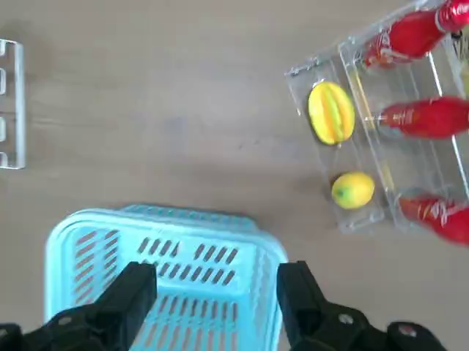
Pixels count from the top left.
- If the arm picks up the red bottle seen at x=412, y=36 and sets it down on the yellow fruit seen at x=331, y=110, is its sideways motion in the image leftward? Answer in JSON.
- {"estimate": "yes"}
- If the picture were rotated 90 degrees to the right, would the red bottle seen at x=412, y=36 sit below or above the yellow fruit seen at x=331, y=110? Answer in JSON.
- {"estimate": "below"}
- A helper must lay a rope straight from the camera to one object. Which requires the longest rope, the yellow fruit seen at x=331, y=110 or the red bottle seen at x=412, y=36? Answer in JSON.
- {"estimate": "the yellow fruit"}
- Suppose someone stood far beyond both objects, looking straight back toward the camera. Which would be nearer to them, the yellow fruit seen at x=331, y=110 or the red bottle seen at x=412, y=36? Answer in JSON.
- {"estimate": "the yellow fruit"}
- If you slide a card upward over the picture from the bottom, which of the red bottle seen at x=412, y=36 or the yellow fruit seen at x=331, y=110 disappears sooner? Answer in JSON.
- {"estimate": "the yellow fruit"}
